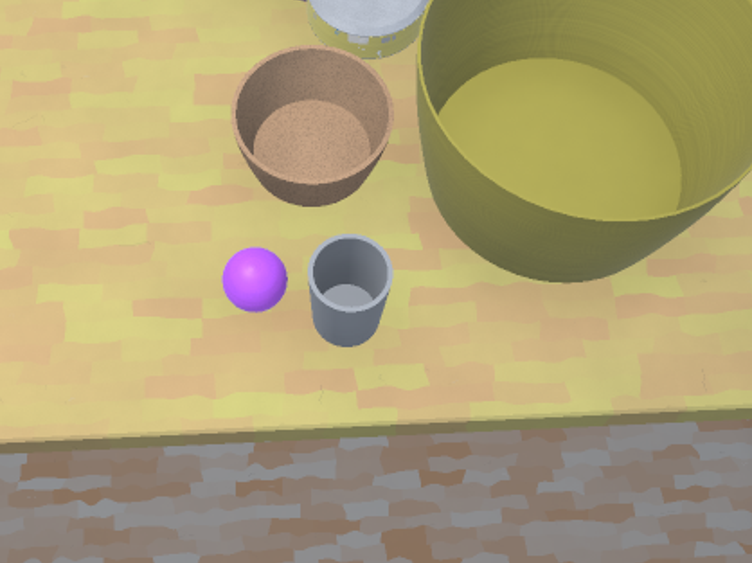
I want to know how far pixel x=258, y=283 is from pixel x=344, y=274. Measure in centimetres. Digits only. 5.6
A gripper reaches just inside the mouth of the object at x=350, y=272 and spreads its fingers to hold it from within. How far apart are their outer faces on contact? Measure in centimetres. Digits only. 4.2
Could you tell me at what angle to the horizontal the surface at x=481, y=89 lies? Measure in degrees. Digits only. 0
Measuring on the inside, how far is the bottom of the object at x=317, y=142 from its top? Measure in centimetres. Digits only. 4.7
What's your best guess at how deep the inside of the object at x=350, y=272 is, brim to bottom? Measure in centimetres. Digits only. 6.2
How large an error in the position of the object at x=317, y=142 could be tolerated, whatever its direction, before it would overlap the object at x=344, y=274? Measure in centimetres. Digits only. 4.4
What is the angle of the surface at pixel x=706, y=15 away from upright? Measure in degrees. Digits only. 6
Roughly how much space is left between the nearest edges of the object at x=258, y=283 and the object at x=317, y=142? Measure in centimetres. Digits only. 4.0
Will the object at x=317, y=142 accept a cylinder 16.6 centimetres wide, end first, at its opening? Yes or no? No
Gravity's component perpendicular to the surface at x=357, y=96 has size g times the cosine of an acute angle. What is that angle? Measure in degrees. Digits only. 78
